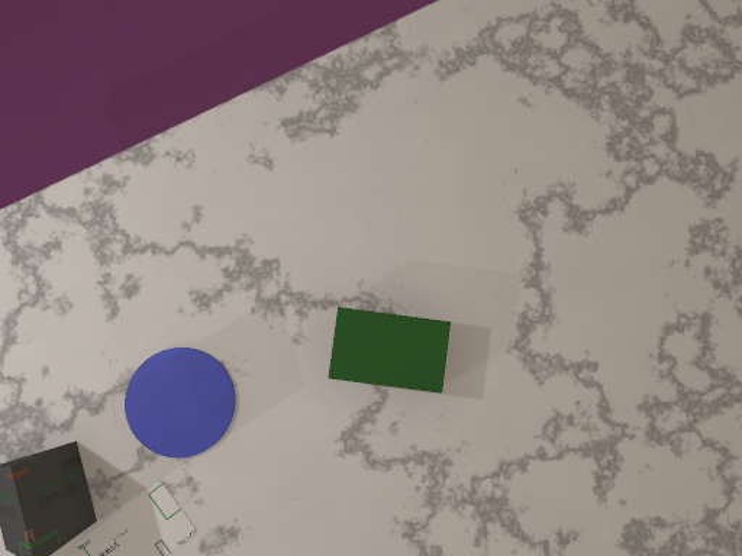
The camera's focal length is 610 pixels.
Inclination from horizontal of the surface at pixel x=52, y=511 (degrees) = 90
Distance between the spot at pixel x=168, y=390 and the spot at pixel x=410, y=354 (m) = 0.209
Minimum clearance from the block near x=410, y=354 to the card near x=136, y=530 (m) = 0.166
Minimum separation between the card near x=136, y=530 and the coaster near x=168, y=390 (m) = 0.022
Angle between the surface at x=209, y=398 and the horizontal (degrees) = 0
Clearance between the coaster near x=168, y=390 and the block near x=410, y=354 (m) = 0.082
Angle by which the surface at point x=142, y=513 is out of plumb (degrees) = 90
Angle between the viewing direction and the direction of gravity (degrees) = 6
